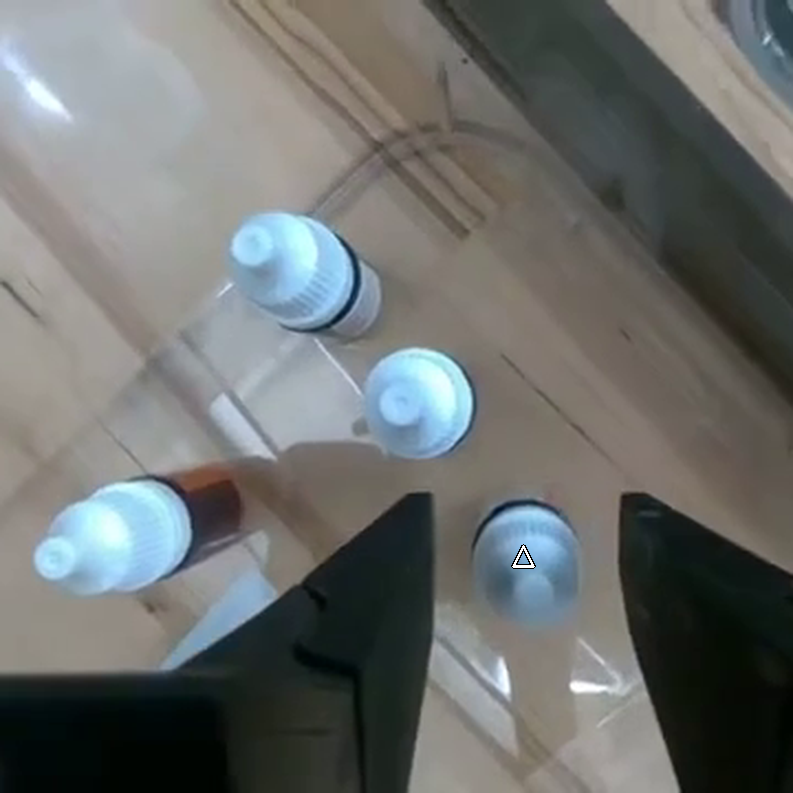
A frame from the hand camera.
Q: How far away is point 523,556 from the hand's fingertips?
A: 0.9 centimetres
